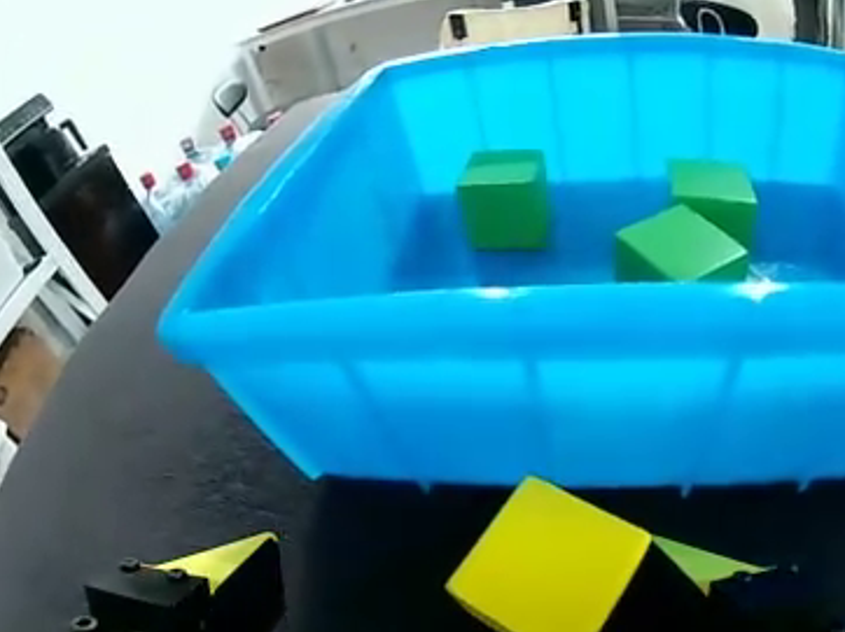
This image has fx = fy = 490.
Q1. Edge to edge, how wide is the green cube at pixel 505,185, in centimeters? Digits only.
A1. 3.4

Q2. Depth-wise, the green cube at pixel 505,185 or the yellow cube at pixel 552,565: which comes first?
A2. yellow cube

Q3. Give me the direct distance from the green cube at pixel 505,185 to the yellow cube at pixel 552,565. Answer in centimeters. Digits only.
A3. 13.2

